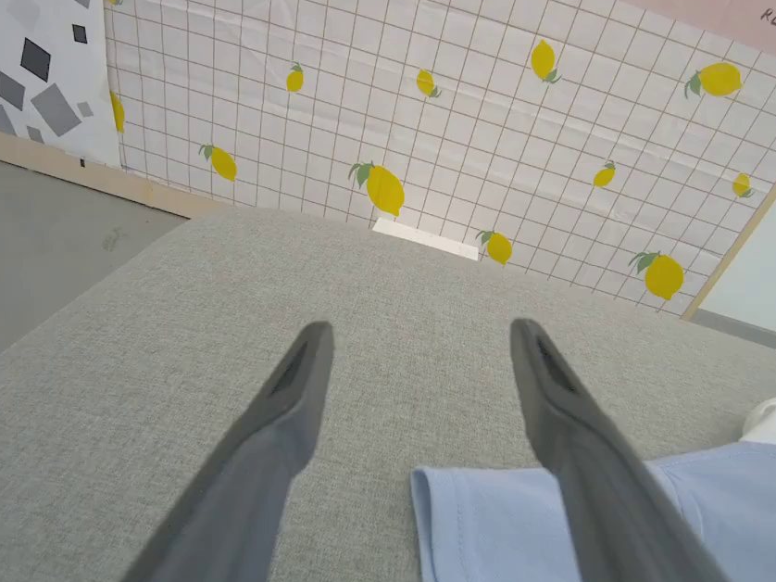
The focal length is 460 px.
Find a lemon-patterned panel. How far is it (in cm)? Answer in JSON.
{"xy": [459, 125], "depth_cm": 77.9}
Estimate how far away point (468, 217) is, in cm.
86.3
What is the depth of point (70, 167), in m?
0.94
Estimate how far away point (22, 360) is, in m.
0.23
